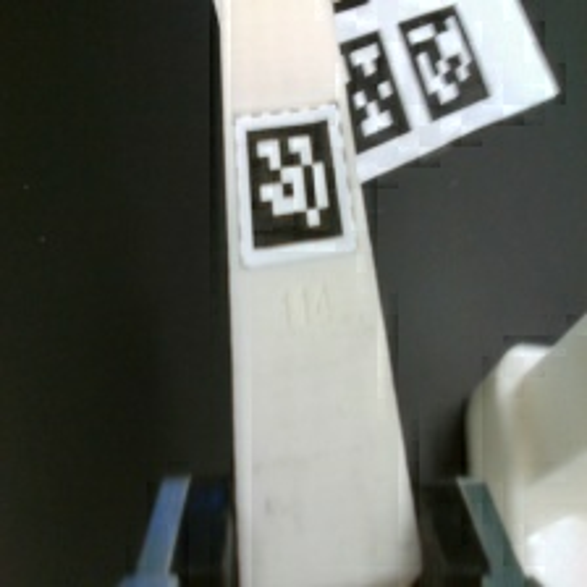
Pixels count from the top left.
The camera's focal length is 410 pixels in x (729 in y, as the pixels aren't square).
i need the depth for point <48, 98>
In inches, please. Roughly is fine. Reply in plain English. Answer: Roughly 9 in from the viewpoint.
Estimate the distance from the camera to point <402, 483>. In inches, please. Roughly is fine. Reply in plain English. Answer: Around 3 in.
How far is point <72, 339> from where the picture was taken in inches? Roughly is fine. Reply in plain English. Answer: Its depth is about 8 in.
Depth reading at point <179, 205> in inches? Roughly is fine. Reply in plain English. Answer: Roughly 9 in from the viewpoint.
